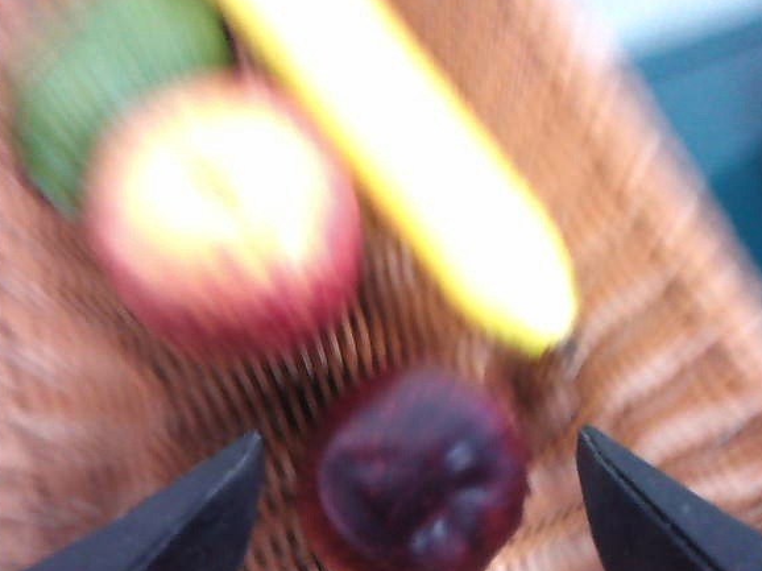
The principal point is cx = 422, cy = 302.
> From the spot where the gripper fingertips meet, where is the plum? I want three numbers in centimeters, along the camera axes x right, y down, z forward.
-0.1, 1.5, 1.3
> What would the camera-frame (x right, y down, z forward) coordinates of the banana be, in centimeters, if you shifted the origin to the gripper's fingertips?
0.0, -7.2, 6.4
